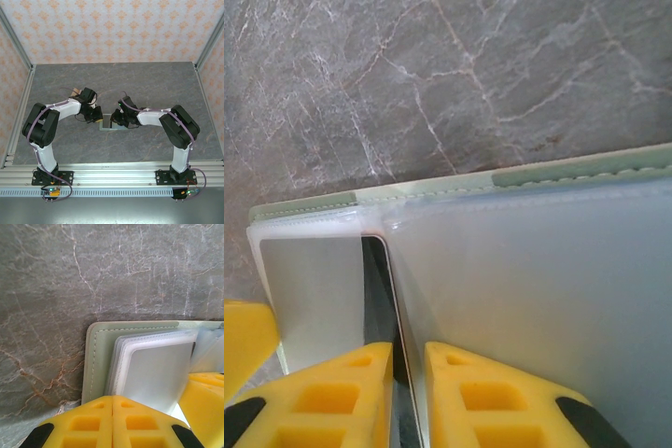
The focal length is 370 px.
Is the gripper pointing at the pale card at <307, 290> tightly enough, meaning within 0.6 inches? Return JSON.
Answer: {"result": false}
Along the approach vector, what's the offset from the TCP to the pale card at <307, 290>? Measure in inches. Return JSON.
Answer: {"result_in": 1.1}
